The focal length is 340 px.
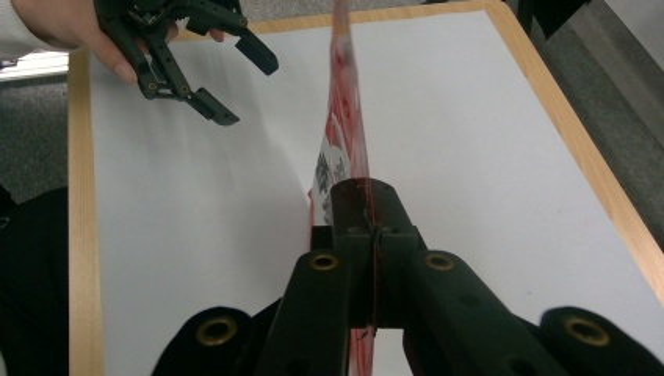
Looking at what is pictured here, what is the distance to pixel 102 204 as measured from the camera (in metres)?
0.307

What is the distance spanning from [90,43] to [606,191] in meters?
0.542

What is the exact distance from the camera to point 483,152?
1.243ft

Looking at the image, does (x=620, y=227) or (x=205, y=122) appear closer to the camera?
(x=205, y=122)

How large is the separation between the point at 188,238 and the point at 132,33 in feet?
0.566

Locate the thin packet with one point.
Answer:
(348, 118)

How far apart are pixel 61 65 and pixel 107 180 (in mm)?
1165

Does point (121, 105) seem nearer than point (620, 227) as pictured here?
Yes

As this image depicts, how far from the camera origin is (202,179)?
0.328 meters

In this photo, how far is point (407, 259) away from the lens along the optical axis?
0.251 feet

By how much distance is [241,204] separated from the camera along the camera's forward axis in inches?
12.74

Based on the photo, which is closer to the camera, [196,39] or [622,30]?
[196,39]

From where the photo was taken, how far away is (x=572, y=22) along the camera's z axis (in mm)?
1472

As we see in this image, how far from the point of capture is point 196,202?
31.9 centimetres

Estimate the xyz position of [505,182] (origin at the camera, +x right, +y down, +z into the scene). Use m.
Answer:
(0.188, -0.005, 0.368)

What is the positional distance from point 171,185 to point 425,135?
0.268 meters

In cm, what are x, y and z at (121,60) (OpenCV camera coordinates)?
(-16.1, -9.8, 25.9)

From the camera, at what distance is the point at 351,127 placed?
0.122 m
